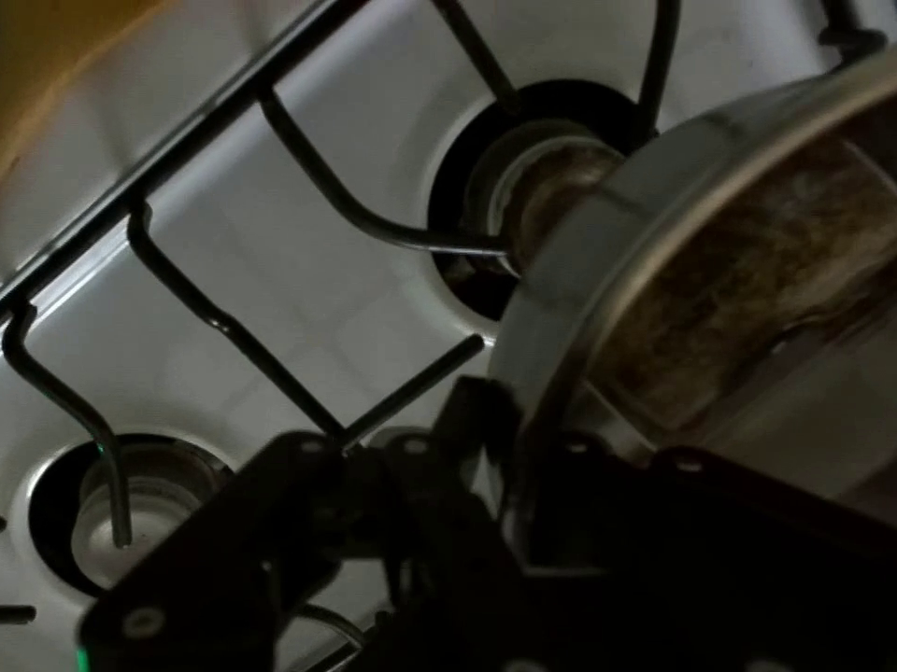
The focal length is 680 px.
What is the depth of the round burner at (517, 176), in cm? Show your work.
Real size ≈ 9.1 cm
Edge pixels: (441, 275), (591, 82)
Size in the image = √((591 - 441)² + (275 - 82)²) = 244 px
Distance from the camera = focal length · real size / size in the image = 680 · 9.1 / 244 = 25.4 cm
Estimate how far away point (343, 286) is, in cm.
27.9
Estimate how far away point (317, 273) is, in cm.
27.4
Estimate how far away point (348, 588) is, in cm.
12.0
